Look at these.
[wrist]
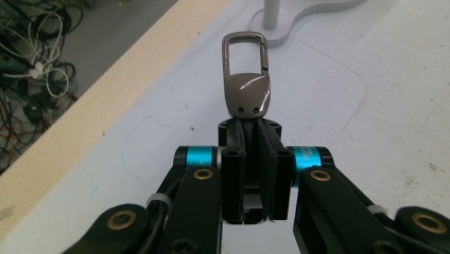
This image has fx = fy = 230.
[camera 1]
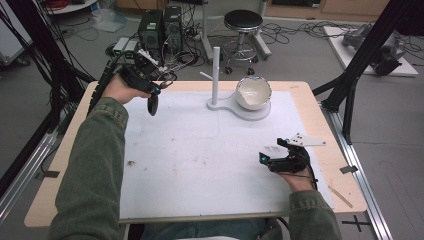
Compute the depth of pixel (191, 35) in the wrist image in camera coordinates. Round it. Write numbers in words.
Thirty-five centimetres.
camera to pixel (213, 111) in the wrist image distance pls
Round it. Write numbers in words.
Thirty centimetres.
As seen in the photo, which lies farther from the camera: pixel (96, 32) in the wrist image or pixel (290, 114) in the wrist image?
Pixel (96, 32) in the wrist image.
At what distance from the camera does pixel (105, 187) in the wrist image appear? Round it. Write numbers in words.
Twenty-eight centimetres.
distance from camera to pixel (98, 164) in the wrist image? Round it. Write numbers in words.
Twenty-nine centimetres.
